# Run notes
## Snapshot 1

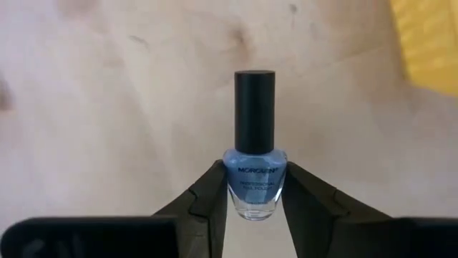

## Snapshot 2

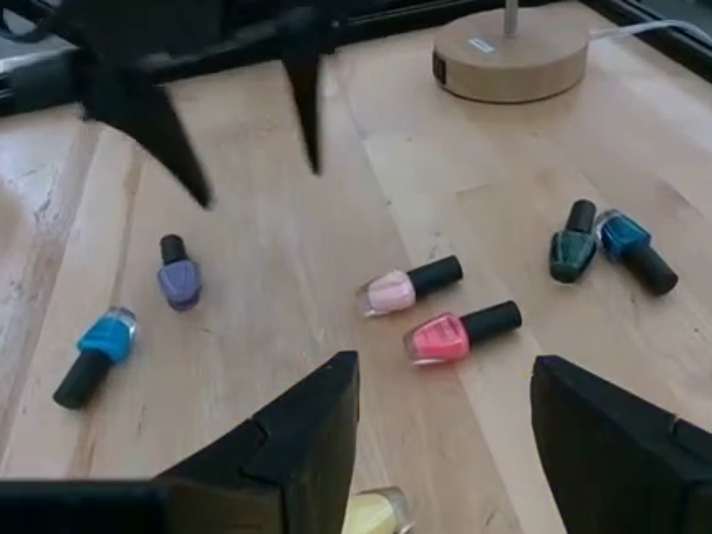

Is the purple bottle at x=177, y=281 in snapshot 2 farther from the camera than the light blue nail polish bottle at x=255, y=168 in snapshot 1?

yes

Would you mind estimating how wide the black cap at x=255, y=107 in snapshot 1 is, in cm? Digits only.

1.6

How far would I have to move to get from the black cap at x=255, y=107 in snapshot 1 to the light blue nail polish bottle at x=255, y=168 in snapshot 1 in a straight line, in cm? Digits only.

2.4

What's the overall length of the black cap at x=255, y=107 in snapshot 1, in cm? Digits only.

3.2

